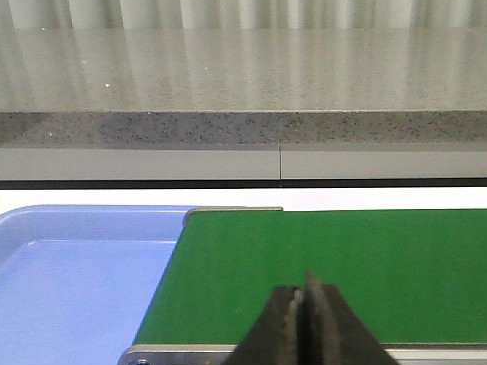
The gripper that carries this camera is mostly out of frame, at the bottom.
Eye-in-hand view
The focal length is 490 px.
### Left or right of the claw is the green belt @ x=399, y=276?
Right.

### Advance the TCP 40 centimetres along its approach direction: would it remain short of the green belt @ x=399, y=276? True or false?
False.

### How far forward must the end effector still travel before its fingertips draw level with the light blue tray @ x=60, y=317? In cm, please. Round it. Don't use digits.
Twenty-three centimetres.

